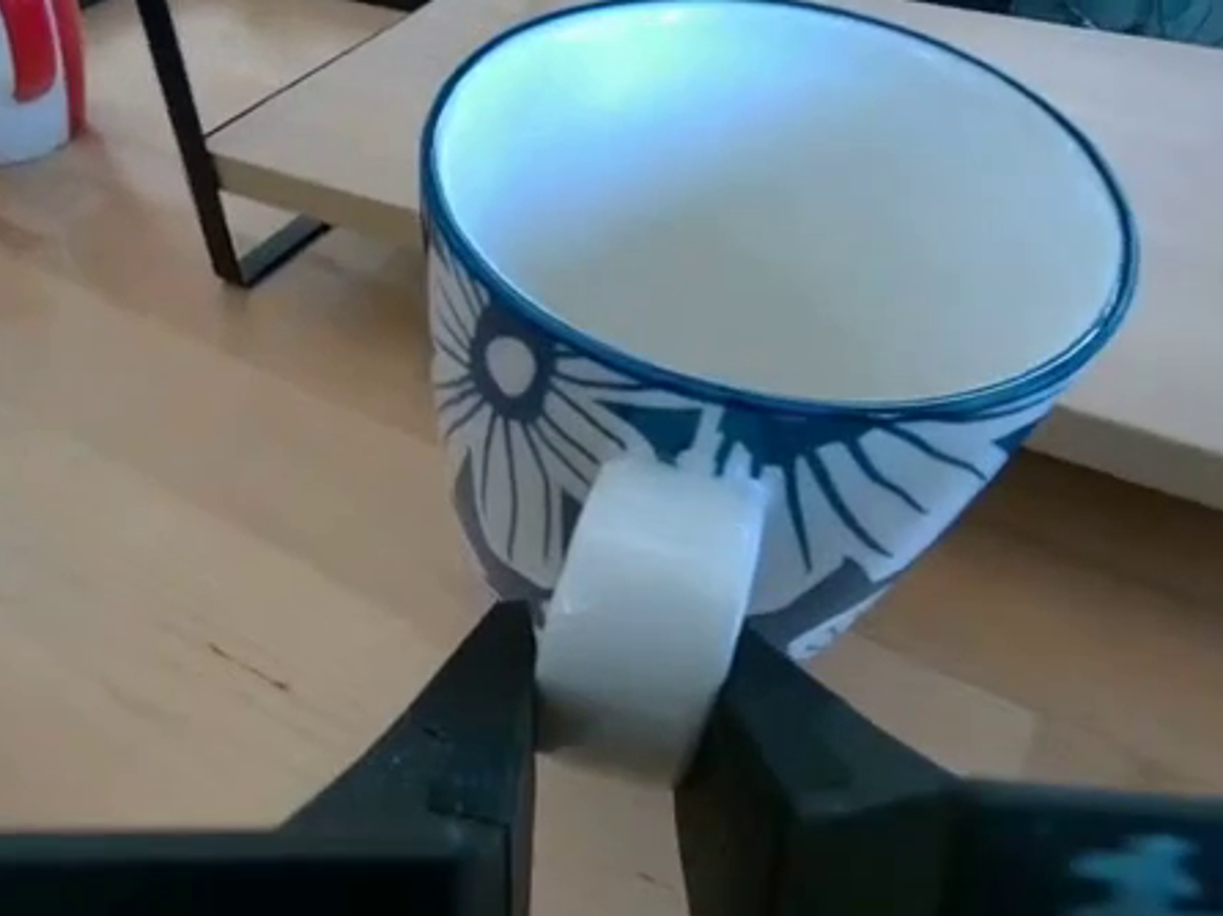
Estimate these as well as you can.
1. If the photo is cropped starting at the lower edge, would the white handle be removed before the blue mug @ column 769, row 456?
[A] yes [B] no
A
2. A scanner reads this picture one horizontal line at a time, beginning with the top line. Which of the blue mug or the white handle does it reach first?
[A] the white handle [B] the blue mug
B
